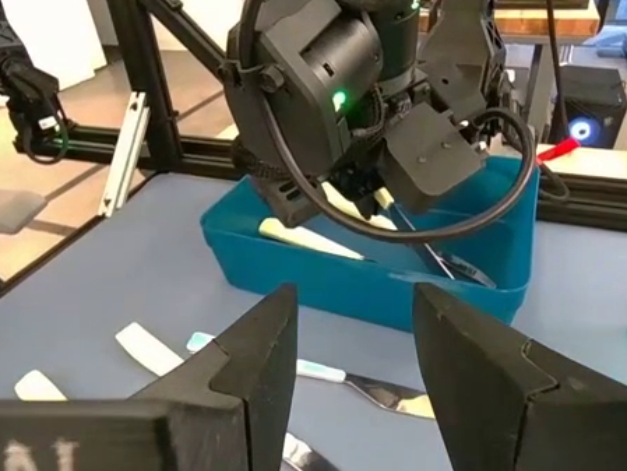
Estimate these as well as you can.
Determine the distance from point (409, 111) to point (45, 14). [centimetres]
The direct distance between point (409, 111) and point (45, 14) works out to 399.0 centimetres.
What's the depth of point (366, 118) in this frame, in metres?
The camera is separated from point (366, 118) by 0.263 metres.
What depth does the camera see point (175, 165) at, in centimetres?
The camera is separated from point (175, 165) by 60.6 centimetres.
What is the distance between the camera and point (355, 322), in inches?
Relative to the camera, point (355, 322) sits at a depth of 14.3 inches.
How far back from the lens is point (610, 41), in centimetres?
The camera sees point (610, 41) at a depth of 325.7 centimetres.
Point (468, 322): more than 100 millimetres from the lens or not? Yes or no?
no
